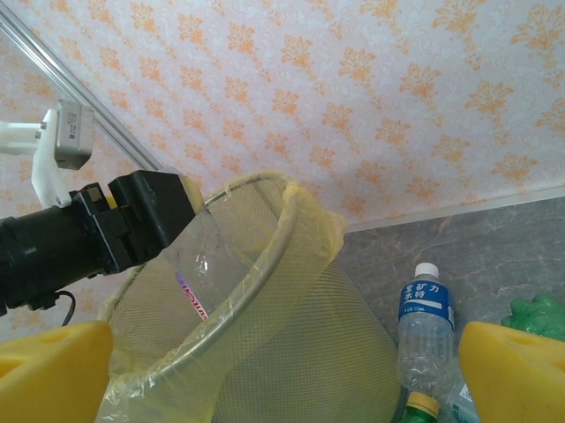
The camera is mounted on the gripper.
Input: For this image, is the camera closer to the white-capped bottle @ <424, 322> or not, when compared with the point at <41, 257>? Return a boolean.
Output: false
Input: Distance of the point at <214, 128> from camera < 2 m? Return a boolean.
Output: true
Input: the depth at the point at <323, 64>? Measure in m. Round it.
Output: 0.53
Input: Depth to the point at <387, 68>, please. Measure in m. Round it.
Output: 0.49
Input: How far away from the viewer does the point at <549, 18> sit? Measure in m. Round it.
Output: 0.39
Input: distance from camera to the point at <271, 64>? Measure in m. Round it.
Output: 0.56
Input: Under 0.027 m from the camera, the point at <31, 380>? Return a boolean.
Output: false
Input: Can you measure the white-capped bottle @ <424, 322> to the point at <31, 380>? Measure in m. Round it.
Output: 0.42
